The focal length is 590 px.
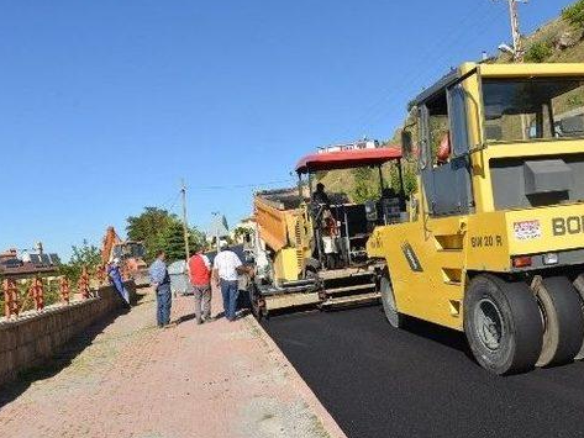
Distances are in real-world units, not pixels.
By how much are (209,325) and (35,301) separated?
3396 millimetres

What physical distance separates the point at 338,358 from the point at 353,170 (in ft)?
21.8

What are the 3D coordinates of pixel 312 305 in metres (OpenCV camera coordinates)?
(0.44, 1.80, 12.33)

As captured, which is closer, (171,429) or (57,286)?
(171,429)

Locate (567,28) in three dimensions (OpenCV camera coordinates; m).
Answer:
(31.77, -21.96, 67.03)

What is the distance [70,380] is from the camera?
8.41 metres

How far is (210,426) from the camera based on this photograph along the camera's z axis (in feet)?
17.7

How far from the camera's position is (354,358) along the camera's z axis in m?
7.47

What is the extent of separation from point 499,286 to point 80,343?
918cm

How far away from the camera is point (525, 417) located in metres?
4.58

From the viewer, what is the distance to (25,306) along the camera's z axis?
1137 centimetres

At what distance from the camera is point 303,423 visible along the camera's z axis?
5.08 metres

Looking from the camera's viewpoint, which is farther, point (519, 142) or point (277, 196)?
point (277, 196)

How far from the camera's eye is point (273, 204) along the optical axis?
14662mm

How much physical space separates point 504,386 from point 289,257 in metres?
7.70

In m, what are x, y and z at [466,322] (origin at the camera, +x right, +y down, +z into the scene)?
(1.89, 1.12, 6.31)

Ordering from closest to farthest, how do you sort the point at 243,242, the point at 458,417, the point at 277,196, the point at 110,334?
the point at 458,417 < the point at 110,334 < the point at 277,196 < the point at 243,242

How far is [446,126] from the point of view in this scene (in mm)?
6773

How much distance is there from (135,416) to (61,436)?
27.5 inches

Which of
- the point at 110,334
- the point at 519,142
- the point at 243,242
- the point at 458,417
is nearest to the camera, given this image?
the point at 458,417

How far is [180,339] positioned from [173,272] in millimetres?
13160

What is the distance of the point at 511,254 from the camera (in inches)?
207

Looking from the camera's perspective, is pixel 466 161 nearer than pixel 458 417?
No
